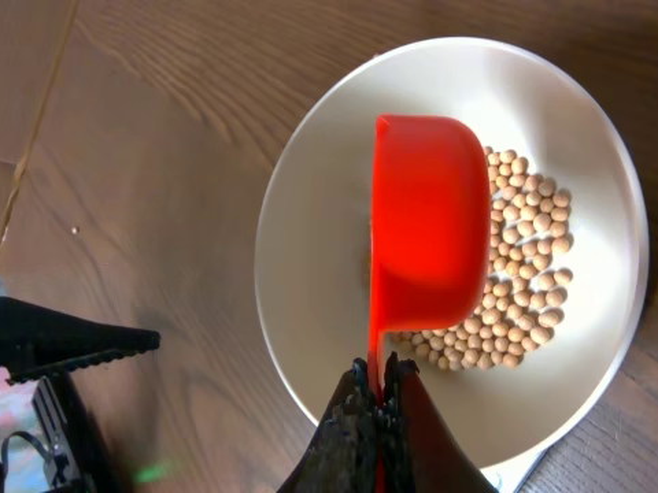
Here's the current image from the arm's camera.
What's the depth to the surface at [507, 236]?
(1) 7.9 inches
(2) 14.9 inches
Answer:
1
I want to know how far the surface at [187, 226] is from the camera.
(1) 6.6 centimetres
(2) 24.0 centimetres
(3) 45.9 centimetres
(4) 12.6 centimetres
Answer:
3
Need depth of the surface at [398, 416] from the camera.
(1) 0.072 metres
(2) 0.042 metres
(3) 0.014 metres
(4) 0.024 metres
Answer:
1
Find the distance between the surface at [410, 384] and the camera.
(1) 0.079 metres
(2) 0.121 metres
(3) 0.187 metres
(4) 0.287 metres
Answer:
1
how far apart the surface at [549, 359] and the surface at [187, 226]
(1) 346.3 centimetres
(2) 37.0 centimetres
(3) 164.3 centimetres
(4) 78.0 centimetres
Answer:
2
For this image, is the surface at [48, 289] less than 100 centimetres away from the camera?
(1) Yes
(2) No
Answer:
1
